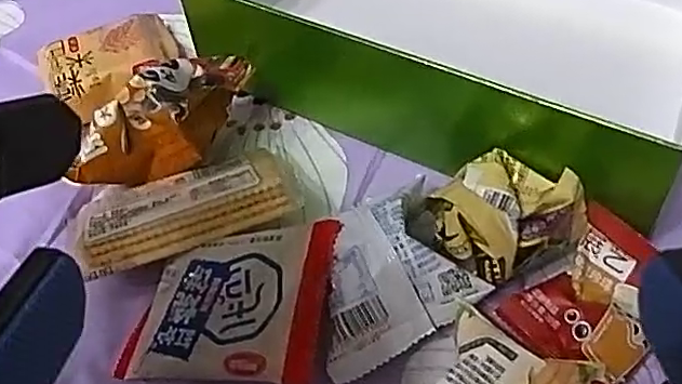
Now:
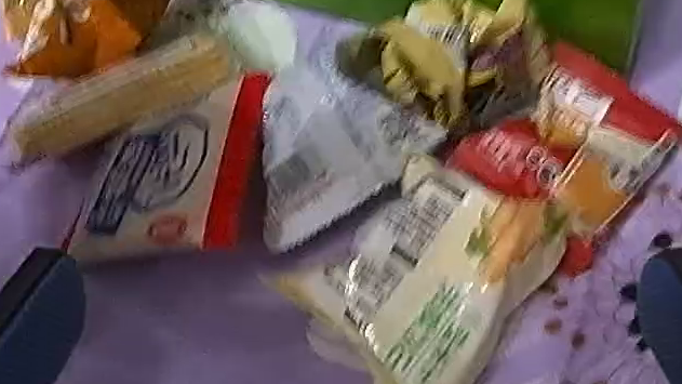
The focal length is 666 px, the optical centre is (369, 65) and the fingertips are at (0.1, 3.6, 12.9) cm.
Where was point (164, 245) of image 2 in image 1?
[240, 376]
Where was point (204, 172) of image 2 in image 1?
[280, 314]
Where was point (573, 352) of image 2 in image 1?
out of view
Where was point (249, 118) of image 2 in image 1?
[320, 264]
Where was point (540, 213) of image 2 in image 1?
[576, 370]
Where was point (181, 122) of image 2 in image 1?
[252, 259]
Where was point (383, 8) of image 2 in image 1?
[431, 148]
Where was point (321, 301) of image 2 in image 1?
out of view
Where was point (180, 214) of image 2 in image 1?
[257, 352]
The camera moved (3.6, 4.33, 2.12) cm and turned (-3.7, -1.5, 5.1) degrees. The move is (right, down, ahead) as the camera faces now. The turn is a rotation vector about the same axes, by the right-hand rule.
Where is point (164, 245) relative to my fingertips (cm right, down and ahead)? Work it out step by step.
Same point in image 1: (240, 376)
Lens distortion: large, but it has little effect on this depth
Corrected for the turn = (240, 376) rotated by (3.7, 1.5, -5.1) degrees = (287, 333)
Shift in x = 287 - 164 = 123 px
Pixels from centre = 287 - 369 = -82 px
Depth = (focal length * move right - pixels from centre * move ahead) / shift = (666 * 3.6 - (-82) * 2.12) / 123 = (2397.6 - (-173.84)) / 123 = 2571.44 / 123 = 20.9 cm
Right of the camera ≈ -6.9 cm
Down from the camera ≈ 6.0 cm
From the fingertips = (right, down, depth) - fingertips = (-6.9, 6.0, 20.9) - (0.1, 3.6, 12.9) = (-7.0, 2.4, 8.0) cm
Would the fingertips close on that exact spot? no
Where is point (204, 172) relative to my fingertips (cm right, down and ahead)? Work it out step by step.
Same point in image 1: (280, 314)
Lens distortion: large, but it has little effect on this depth
Corrected for the turn = (280, 314) rotated by (3.7, 1.5, -5.1) degrees = (319, 271)
Shift in x = 319 - 204 = 115 px
Pixels from centre = 319 - 369 = -50 px
Depth = (focal length * move right - pixels from centre * move ahead) / shift = (666 * 3.6 - (-50) * 2.12) / 115 = (2397.6 - (-106)) / 115 = 2503.6 / 115 = 21.8 cm
Right of the camera ≈ -5.6 cm
Down from the camera ≈ 3.6 cm
From the fingertips = (right, down, depth) - fingertips = (-5.6, 3.6, 21.8) - (0.1, 3.6, 12.9) = (-5.7, 0.0, 8.9) cm
Would the fingertips close on that exact spot? no
